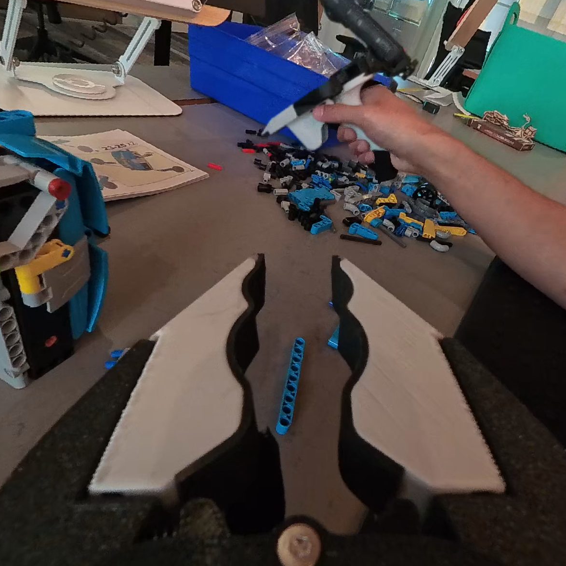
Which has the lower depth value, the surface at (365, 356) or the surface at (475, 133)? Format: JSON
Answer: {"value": "surface at (365, 356)"}
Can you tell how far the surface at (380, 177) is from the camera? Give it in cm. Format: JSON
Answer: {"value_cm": 49.8}
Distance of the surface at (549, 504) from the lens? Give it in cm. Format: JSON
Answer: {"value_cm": 5.7}
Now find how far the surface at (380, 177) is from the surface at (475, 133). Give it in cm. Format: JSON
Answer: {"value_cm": 77.9}
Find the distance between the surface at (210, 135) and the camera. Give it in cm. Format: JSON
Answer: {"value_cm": 54.5}
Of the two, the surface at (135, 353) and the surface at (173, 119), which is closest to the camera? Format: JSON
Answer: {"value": "surface at (135, 353)"}
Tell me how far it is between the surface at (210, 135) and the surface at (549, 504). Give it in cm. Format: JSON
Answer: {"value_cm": 56.0}
